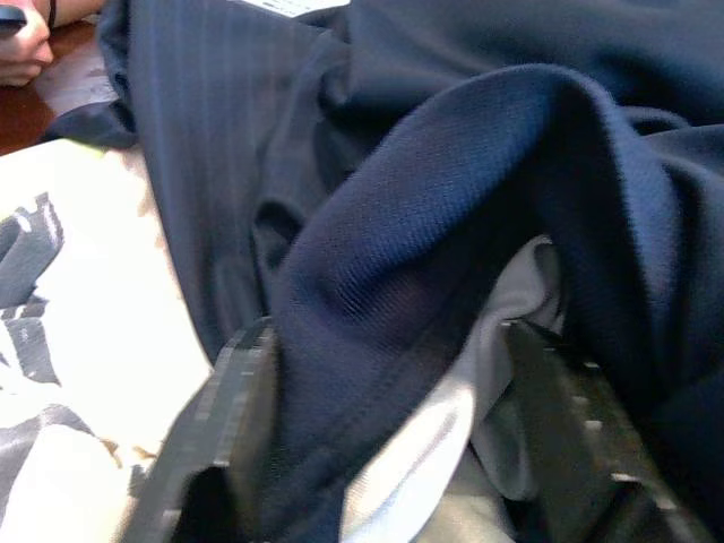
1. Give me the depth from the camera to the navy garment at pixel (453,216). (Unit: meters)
0.086m
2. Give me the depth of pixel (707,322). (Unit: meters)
0.067m
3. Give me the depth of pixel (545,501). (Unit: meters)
0.078m
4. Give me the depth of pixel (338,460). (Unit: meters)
0.088m
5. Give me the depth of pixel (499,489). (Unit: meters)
0.109m
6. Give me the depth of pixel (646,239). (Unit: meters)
0.069m
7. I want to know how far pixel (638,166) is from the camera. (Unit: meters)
0.071m
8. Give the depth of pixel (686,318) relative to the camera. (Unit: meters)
0.067m
